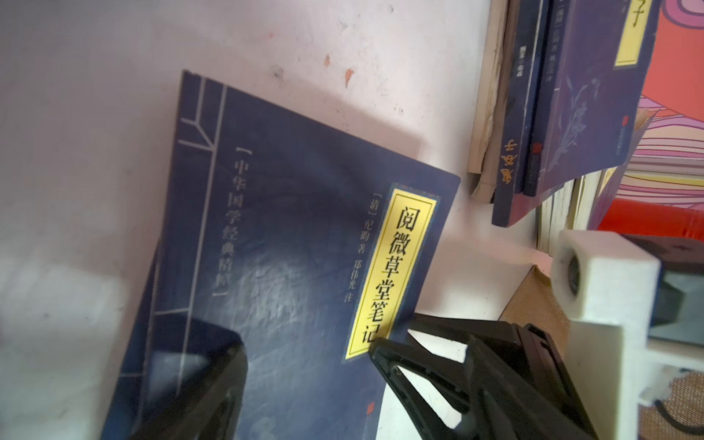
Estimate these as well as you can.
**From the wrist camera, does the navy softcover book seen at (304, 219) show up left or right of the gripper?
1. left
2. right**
1

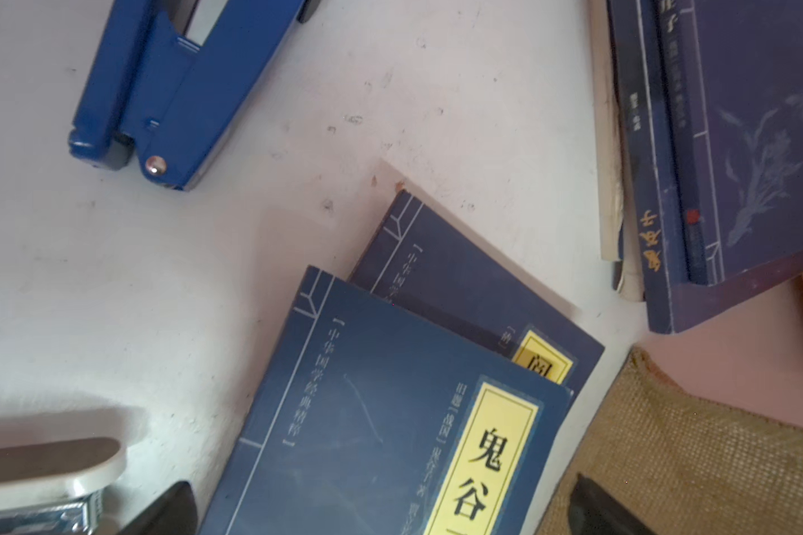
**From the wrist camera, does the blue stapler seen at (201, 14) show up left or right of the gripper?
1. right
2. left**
2

